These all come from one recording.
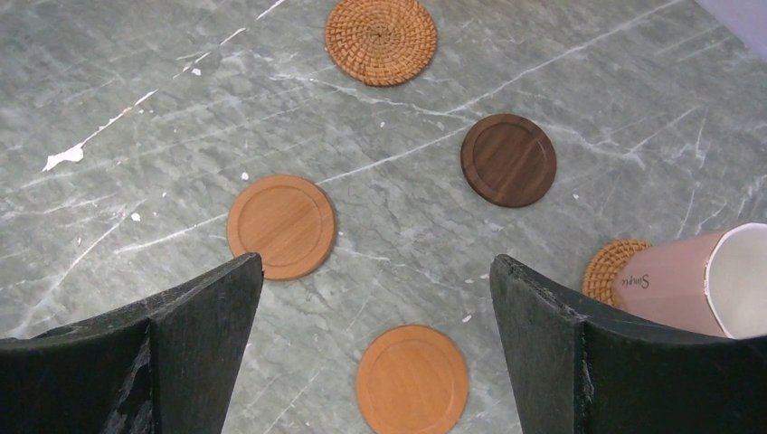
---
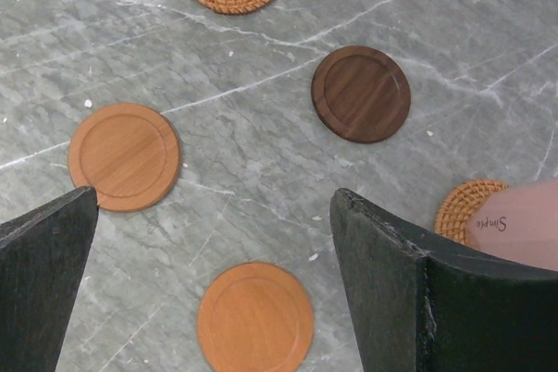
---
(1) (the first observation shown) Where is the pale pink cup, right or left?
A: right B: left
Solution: A
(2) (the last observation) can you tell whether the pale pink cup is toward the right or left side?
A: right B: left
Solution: A
